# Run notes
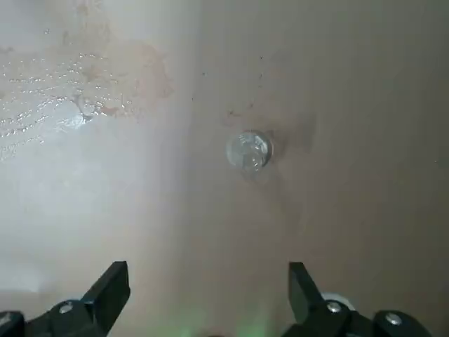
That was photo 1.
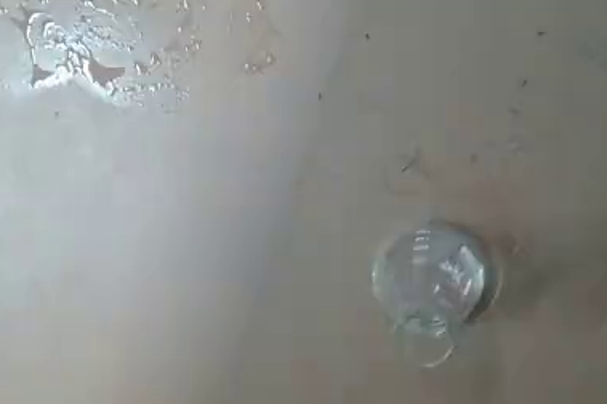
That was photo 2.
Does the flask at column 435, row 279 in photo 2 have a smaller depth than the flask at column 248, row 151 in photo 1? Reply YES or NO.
YES
